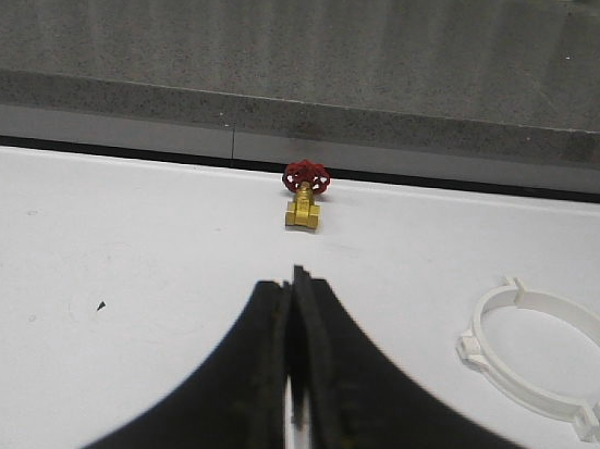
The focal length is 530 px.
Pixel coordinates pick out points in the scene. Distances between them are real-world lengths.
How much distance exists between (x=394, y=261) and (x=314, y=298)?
1.425 ft

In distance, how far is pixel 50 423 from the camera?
0.368 metres

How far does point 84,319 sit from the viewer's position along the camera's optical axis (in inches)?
17.24

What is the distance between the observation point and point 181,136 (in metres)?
0.616

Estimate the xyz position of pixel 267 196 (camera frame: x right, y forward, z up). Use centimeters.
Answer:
(-3.7, 60.1, 3.2)

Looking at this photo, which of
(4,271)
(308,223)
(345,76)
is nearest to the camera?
(4,271)

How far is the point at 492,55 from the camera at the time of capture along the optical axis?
770mm

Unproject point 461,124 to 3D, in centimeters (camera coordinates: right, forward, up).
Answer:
(17.9, 59.3, 11.2)

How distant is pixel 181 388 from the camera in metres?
0.077

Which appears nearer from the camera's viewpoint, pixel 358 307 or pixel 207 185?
pixel 358 307

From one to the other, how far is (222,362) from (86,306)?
402 mm

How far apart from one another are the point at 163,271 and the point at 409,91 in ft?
1.173

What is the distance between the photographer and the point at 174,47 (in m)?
0.673

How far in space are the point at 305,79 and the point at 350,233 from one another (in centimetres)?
20.1

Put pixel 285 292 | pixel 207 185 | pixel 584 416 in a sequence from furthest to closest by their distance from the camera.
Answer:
pixel 207 185
pixel 584 416
pixel 285 292

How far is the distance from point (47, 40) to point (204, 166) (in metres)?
0.247

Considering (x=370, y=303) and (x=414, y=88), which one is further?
(x=414, y=88)

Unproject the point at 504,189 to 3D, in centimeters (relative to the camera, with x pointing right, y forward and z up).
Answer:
(24.7, 65.1, 4.3)

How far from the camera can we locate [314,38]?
0.758 meters

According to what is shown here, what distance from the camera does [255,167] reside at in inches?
25.25

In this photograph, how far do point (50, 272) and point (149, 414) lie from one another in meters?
0.452

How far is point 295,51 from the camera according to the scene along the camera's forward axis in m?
0.705

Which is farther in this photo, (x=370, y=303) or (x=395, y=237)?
(x=395, y=237)
